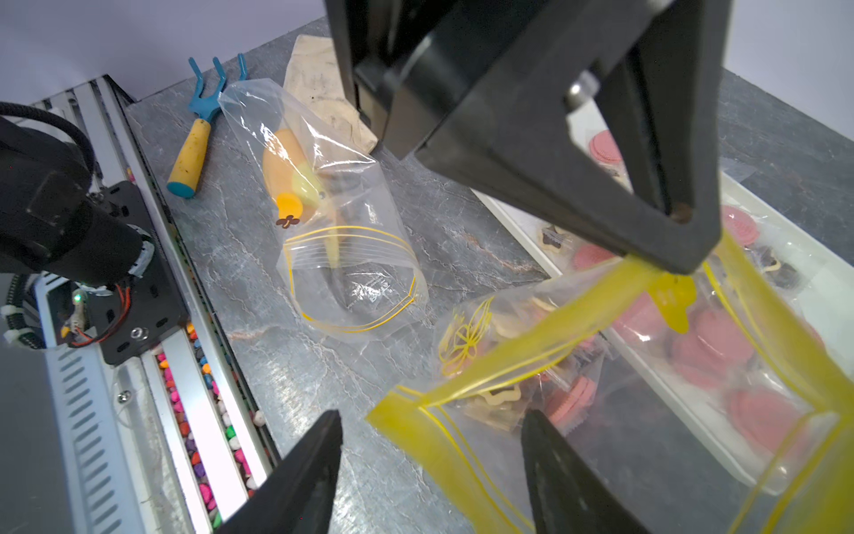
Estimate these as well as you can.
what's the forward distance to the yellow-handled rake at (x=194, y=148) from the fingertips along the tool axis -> 0.309m.
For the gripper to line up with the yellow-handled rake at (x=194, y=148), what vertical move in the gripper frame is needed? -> 0.039m up.
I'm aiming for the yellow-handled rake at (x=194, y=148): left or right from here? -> Left.
